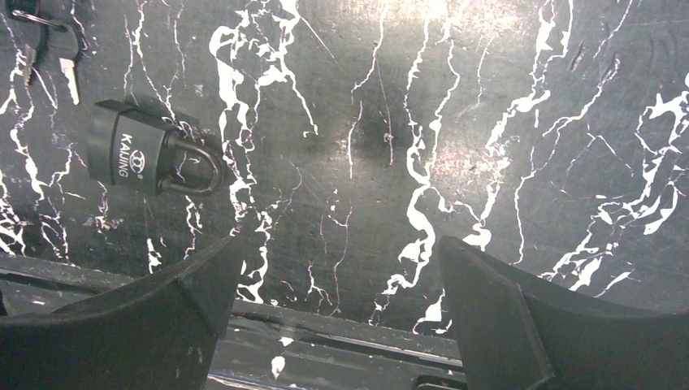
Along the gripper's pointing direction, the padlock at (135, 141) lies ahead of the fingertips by 9.8 cm.
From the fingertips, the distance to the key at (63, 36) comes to 23.6 cm.
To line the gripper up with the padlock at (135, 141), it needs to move 13.0 cm left.
